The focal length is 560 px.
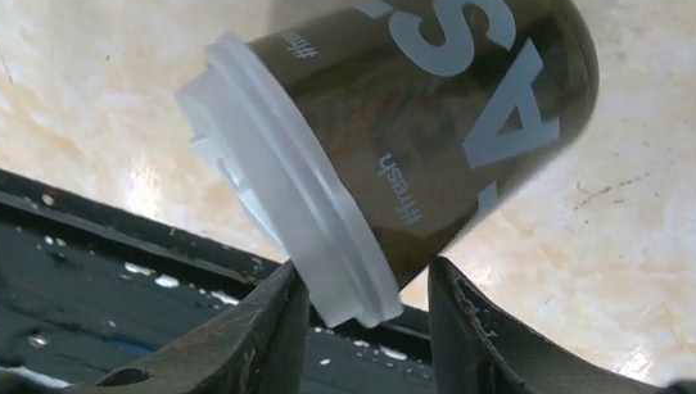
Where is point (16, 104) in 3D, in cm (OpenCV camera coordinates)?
(-14.7, -4.1, 25.5)

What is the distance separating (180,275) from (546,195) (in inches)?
7.37

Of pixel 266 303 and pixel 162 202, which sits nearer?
pixel 266 303

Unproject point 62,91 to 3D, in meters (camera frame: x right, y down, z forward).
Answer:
(-0.123, -0.046, 0.247)

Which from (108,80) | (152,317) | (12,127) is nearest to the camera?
(108,80)

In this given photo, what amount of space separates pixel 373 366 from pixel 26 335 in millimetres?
205

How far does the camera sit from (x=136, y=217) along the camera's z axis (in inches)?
11.04

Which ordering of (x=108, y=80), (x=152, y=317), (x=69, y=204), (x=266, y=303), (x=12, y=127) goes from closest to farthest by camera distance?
(x=266, y=303), (x=108, y=80), (x=12, y=127), (x=69, y=204), (x=152, y=317)

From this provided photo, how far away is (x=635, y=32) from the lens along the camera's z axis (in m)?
0.187

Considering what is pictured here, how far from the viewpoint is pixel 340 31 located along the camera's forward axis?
0.137 m

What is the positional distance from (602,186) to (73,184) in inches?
9.53

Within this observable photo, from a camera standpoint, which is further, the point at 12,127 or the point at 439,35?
the point at 12,127

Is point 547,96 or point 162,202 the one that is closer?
point 547,96

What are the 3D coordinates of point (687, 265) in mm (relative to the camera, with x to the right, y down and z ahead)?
(149, 30, 233)

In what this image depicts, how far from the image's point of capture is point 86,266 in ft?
0.989

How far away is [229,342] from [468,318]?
0.041m

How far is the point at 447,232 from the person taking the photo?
13.8cm

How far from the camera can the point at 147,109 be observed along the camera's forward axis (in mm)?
243

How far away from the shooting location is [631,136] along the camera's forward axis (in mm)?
207

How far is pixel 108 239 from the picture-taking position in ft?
0.969

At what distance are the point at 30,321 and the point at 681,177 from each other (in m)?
0.346

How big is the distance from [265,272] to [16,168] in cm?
12.9

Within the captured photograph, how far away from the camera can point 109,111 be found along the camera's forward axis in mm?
247
